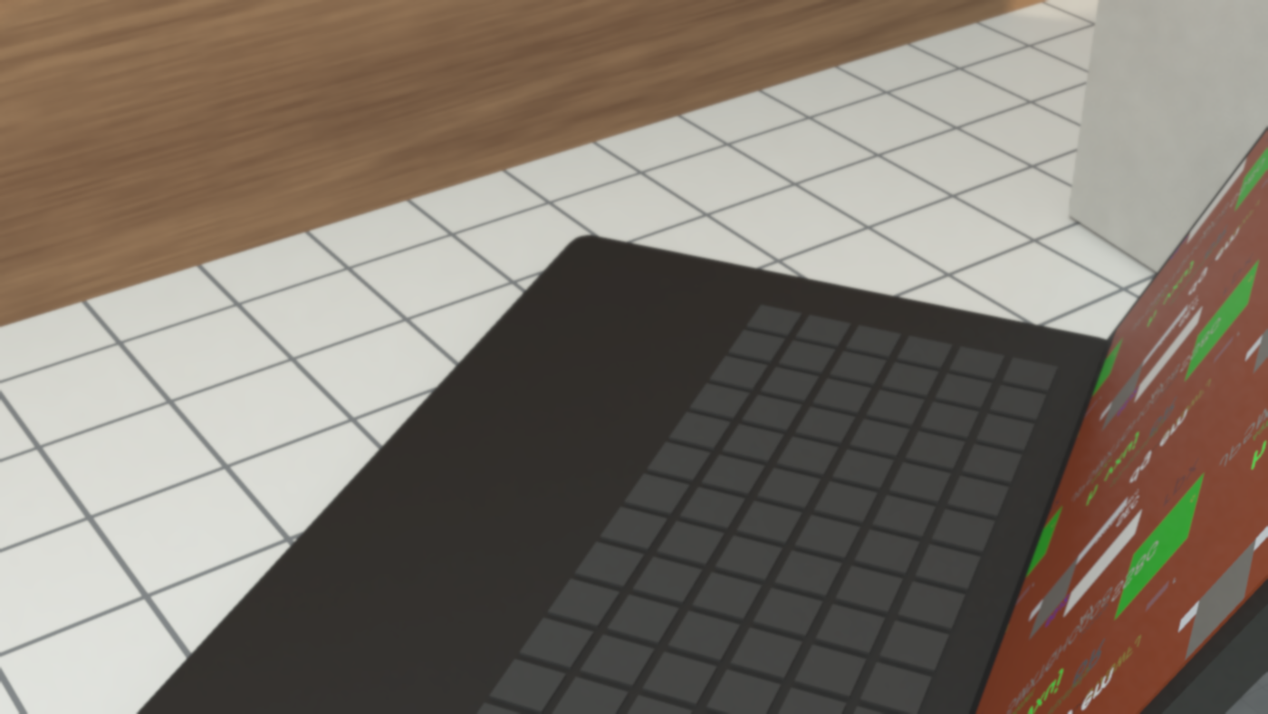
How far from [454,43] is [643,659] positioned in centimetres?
33.5

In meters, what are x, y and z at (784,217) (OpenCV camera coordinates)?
(0.064, -0.059, 0.757)

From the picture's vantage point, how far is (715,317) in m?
0.662

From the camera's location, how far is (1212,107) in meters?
0.660

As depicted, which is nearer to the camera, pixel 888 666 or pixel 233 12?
pixel 888 666

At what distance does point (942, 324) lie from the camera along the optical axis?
657 millimetres

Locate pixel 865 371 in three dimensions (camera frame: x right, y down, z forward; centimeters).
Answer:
(8.2, 0.5, 62.9)

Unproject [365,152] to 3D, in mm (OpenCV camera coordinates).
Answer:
(-112, -86, 748)

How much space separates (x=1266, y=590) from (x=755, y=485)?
0.918 feet

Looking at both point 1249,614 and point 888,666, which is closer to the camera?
point 1249,614

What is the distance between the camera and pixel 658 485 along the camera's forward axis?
0.574 meters

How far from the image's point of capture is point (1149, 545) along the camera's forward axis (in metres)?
0.400

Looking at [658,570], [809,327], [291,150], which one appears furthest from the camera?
[291,150]

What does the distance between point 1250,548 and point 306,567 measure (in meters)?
0.304

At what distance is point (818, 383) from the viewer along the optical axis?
62.4 centimetres

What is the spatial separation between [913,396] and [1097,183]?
169 millimetres

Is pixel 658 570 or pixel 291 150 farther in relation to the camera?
pixel 291 150

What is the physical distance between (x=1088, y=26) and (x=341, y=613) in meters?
0.573

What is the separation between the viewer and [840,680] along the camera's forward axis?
1.633 ft

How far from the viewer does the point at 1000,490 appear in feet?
1.872

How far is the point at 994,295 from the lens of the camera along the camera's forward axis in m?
0.701

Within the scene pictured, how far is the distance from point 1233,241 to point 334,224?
0.381m

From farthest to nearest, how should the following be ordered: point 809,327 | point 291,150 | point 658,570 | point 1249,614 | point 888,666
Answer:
1. point 291,150
2. point 809,327
3. point 658,570
4. point 888,666
5. point 1249,614
